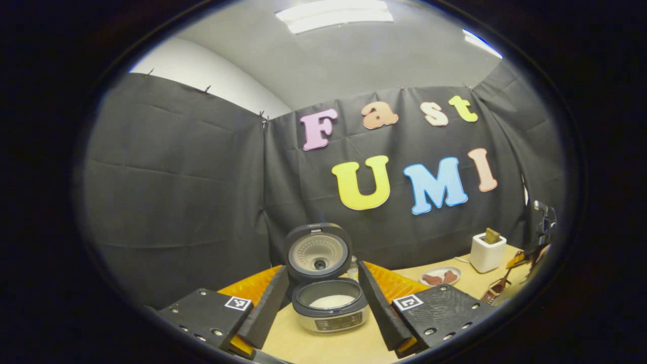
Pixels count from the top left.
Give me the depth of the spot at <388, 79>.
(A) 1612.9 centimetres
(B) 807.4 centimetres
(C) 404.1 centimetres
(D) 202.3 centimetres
(D) 202.3 centimetres
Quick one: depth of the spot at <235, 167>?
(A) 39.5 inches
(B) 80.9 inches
(A) 39.5 inches
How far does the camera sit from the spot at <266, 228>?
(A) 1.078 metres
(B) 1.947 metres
(A) 1.078 metres
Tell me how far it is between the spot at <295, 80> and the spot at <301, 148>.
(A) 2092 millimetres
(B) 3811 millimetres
(A) 2092 millimetres
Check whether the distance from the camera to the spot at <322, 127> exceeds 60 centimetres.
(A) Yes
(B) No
(A) Yes
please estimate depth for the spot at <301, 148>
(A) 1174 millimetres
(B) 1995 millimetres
(A) 1174 millimetres
